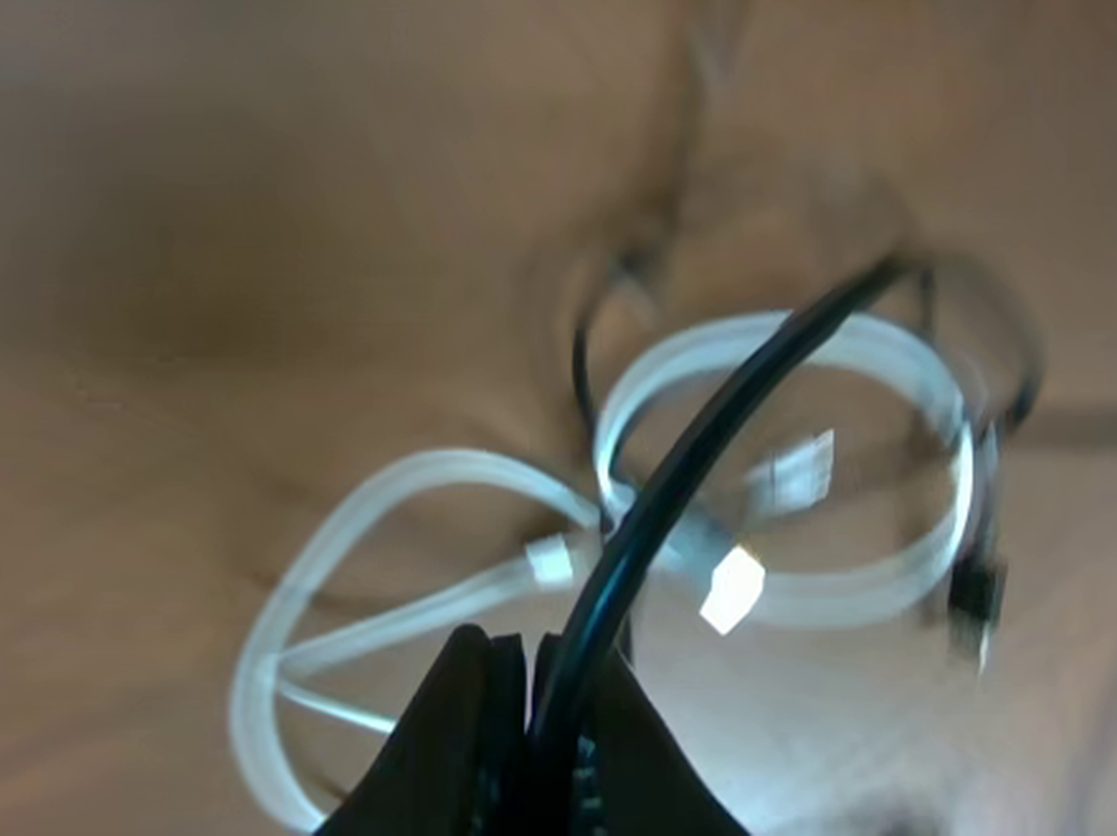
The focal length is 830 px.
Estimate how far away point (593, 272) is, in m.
0.288
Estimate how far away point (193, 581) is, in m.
0.260
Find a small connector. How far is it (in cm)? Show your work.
Pixel: (978, 571)
Endpoints: (965, 654), (981, 554)
Apparent size = sqrt((981 - 965)^2 + (654 - 554)^2) = 101 px
Actual size: about 3.5 cm
Distance = focal length * actual size / apparent size = 830 * 3.5 / 101 = 28.8 cm
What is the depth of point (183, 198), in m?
0.279
